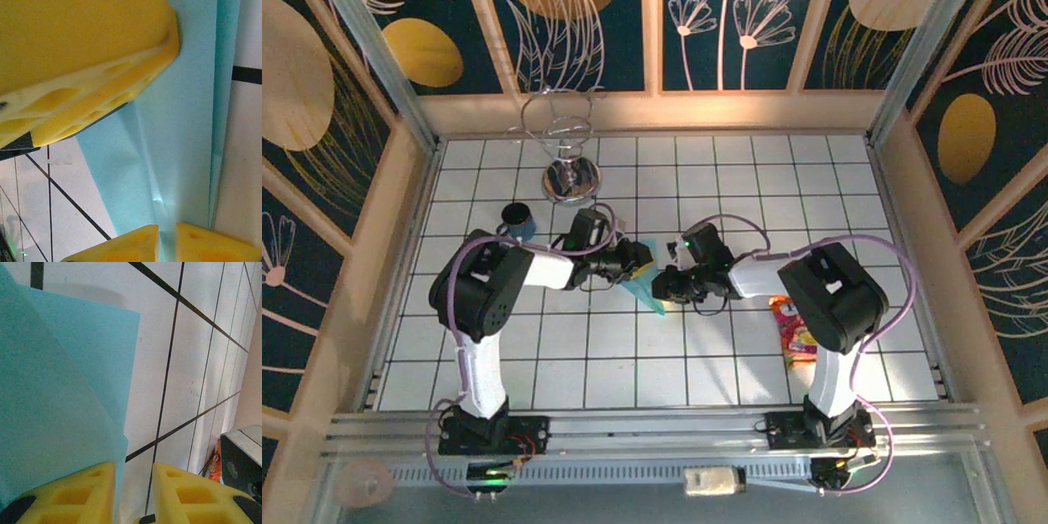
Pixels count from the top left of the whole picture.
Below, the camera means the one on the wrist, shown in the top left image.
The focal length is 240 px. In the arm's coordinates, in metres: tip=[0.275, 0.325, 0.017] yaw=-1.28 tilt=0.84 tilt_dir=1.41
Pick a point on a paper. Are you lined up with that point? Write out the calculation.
Paper: at (180, 152)
Spot straight below the gripper: (172, 234)
Gap right in the image ≈ 0.007 m
Gap up in the image ≈ 0.033 m
Image right, in the arm's axes = (cos(yaw), sin(yaw)) = (cos(-1.28), sin(-1.28)) = (0.287, -0.958)
Image up, in the arm's axes = (-sin(yaw), cos(yaw)) = (0.958, 0.287)
Move = gap right × image right + gap up × image up = 0.007 × (0.287, -0.958) + 0.033 × (0.958, 0.287) = (0.034, 0.003) m
New position = tip + move = (0.275, 0.325) + (0.034, 0.003) = (0.309, 0.328) m
Distance to move = √(0.034² + 0.003²) = 0.034 m
Lined up (within 0.02 m)? 0.034 ≥ 0.02, so no
